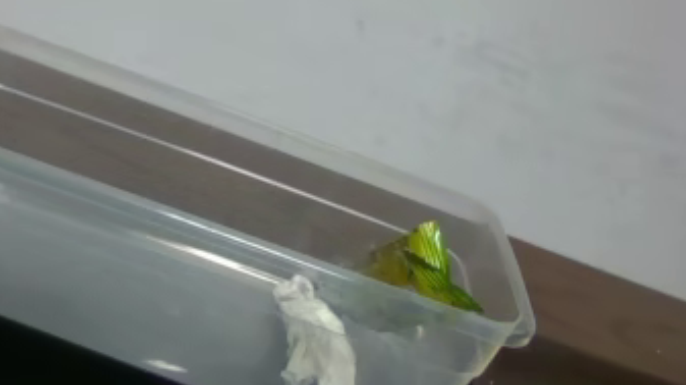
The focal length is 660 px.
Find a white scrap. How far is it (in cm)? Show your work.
Pixel: (320, 349)
Edges: (287, 351), (348, 345)
Size in pixels = sqrt((348 - 287)^2 + (351 - 345)^2) = 61 px
Real size: about 2.7 cm
Depth = focal length * real size / size in pixels = 660 * 2.7 / 61 = 29.2 cm
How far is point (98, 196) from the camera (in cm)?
26.2
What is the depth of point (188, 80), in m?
0.583
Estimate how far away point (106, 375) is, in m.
0.273
